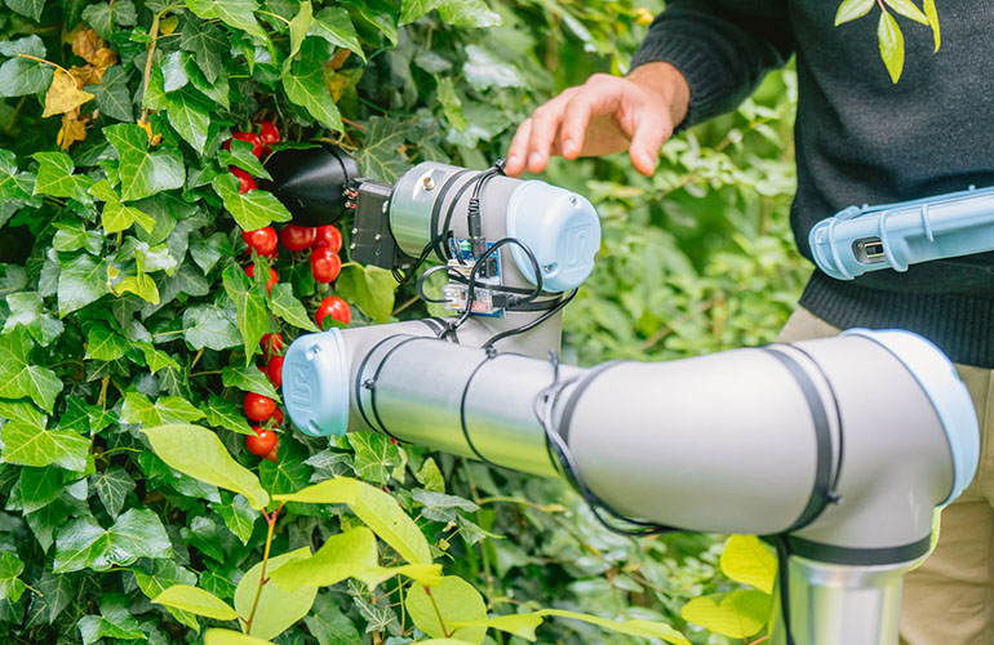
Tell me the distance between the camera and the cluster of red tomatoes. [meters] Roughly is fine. 1.12 meters
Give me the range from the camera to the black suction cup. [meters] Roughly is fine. 1.06 meters
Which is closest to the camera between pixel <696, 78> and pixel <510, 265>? pixel <510, 265>
